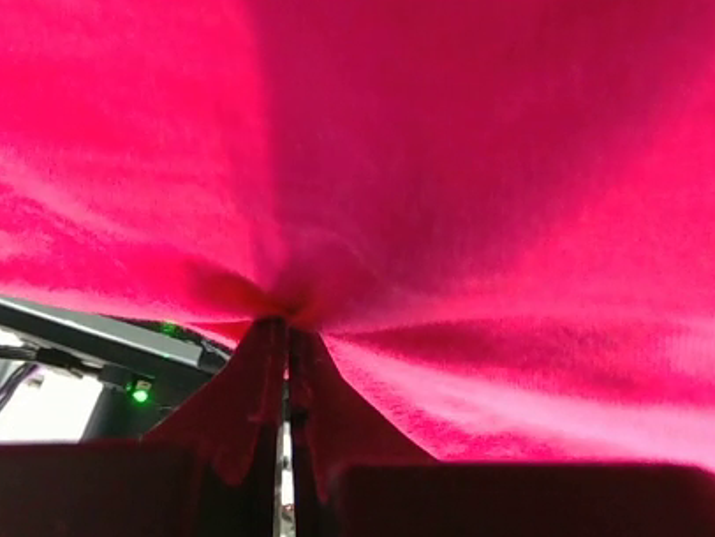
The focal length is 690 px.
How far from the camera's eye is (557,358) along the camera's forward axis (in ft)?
0.39

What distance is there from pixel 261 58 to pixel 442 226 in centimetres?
3.6

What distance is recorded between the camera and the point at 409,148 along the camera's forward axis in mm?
97

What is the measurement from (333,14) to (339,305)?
0.06m

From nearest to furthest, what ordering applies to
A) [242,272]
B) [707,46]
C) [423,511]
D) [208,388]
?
[423,511] < [707,46] < [208,388] < [242,272]

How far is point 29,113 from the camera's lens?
0.347 ft

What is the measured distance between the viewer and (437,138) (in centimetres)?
9.4

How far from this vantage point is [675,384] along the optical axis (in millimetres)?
120

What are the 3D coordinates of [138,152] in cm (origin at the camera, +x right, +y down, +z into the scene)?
(-3.5, -1.9, 10.8)

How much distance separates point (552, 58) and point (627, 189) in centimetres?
2.5

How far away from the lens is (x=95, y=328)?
1.025 feet

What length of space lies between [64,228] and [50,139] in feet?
0.07

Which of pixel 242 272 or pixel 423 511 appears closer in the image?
pixel 423 511

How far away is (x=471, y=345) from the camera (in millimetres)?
122

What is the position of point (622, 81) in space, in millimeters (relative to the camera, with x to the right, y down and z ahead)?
(31, -22, 82)

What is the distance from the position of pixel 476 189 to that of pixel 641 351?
0.04 meters

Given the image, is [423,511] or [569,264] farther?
[569,264]

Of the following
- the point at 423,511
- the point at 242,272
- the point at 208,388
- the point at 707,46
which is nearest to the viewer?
the point at 423,511

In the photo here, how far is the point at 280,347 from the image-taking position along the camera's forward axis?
0.12 meters

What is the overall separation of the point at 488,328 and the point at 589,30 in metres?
0.06

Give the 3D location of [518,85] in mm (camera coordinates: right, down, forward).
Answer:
(19, -22, 85)

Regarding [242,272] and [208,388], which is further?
[242,272]

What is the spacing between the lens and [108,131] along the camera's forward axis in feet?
0.35
